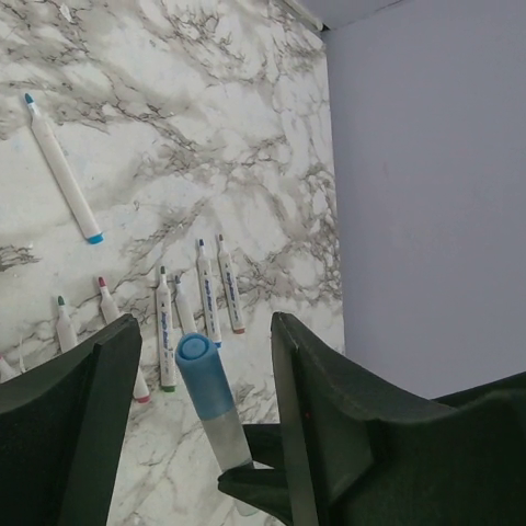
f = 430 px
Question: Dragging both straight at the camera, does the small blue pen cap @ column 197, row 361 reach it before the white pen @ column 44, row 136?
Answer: Yes

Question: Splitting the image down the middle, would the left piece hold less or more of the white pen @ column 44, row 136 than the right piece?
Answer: More

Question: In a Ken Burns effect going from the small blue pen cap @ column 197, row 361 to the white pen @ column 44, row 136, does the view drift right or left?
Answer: Left

